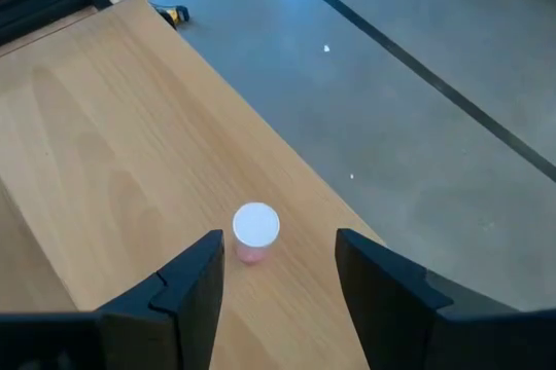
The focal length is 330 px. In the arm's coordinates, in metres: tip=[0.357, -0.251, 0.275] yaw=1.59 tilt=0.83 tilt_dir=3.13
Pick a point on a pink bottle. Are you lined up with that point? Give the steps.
Pink bottle: at (256, 231)
Spot straight below the gripper: (263, 299)
Error right in the image: about -0.007 m
Error up in the image: about 0.028 m
Image right, in the arm's axes = (cos(yaw), sin(yaw)) = (cos(1.59), sin(1.59)) = (-0.019, 1.000)
Image up, in the arm's axes = (-sin(yaw), cos(yaw)) = (-1.000, -0.019)
Move = error right * image right + error up * image up = -0.007 * (-0.019, 1.000) + 0.028 * (-1.000, -0.019) = (-0.028, -0.008) m
Target = tip + move = (0.357, -0.251) + (-0.028, -0.008) = (0.329, -0.259) m
Length of the move = sqrt((-0.028)^2 + (-0.008)^2) = 0.029 m
Lined up (within 0.02 m)? 0.029 >= 0.02, so no
